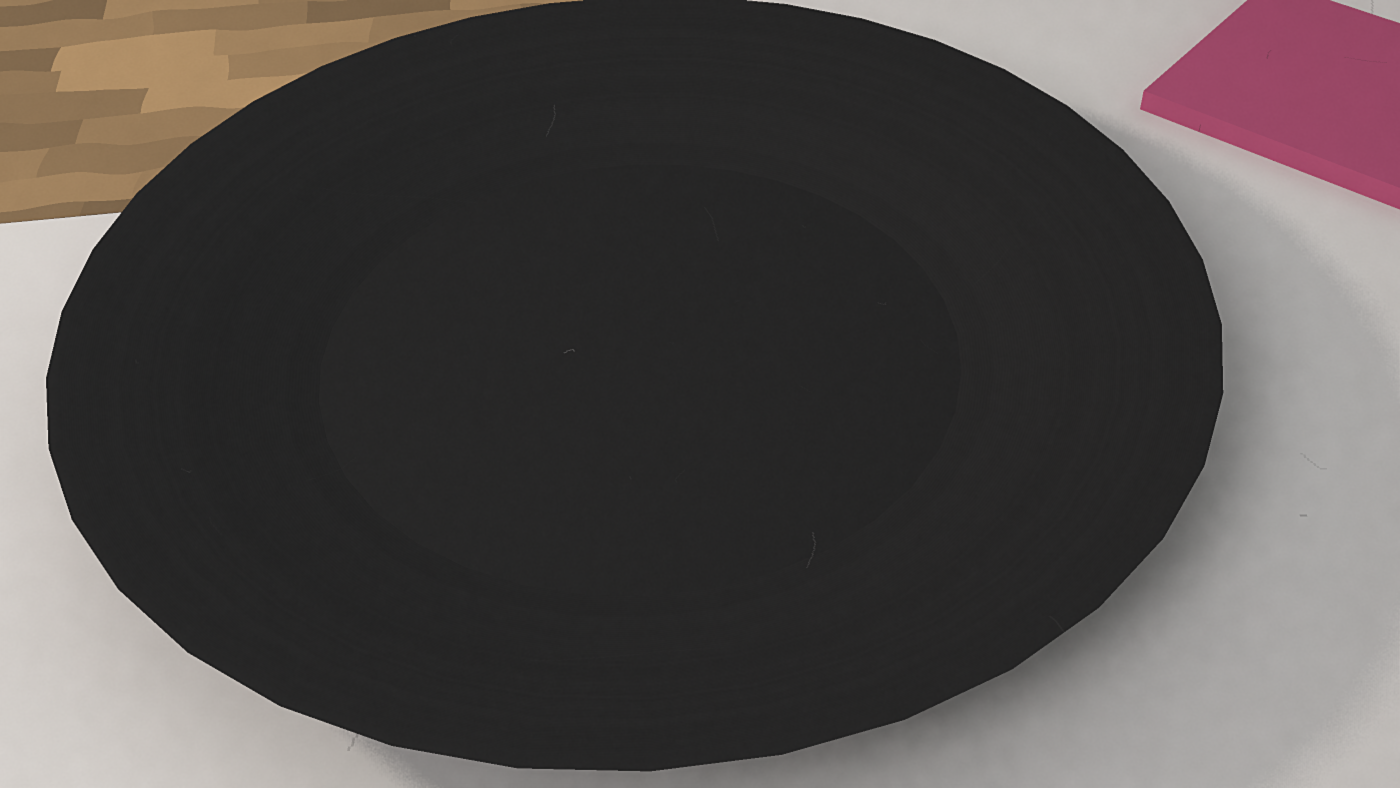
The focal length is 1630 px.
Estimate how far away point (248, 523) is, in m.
0.349
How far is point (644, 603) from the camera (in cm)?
34.0
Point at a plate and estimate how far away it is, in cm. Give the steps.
Position in the image: (634, 383)
Edge pixels: (46, 385), (1222, 385)
Apparent size = 1222 - 46 = 1176 px
Real size ~ 26.0 cm
Distance = focal length * real size / apparent size = 1630 * 26.0 / 1176 = 36.0 cm
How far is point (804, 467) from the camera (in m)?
0.369
